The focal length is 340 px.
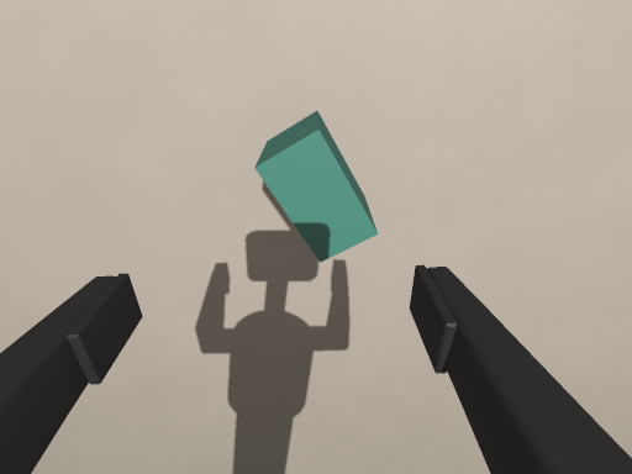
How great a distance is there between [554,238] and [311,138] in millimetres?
198

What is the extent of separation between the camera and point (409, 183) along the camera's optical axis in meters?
0.22

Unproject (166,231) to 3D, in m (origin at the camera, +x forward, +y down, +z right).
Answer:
(0.237, -0.004, -0.104)

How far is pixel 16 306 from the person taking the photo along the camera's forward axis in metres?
0.27

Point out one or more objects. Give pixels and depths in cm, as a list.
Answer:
- block [316,188]: 16.7 cm

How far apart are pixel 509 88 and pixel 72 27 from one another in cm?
23.9

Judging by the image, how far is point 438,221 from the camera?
235 millimetres

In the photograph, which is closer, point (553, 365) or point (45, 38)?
point (45, 38)

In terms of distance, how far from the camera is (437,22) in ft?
0.58

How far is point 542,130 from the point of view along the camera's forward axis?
0.20 m

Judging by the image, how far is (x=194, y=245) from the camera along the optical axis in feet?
0.80

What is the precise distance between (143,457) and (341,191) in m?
0.39

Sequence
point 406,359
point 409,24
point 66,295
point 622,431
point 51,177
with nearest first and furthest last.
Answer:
1. point 409,24
2. point 51,177
3. point 66,295
4. point 406,359
5. point 622,431

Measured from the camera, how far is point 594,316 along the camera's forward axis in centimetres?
27.9

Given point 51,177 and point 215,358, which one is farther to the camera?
point 215,358

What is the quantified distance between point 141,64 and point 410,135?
157 millimetres

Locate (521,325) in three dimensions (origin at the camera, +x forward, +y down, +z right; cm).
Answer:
(28.3, 7.3, 17.1)

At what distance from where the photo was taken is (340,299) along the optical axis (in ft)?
0.88
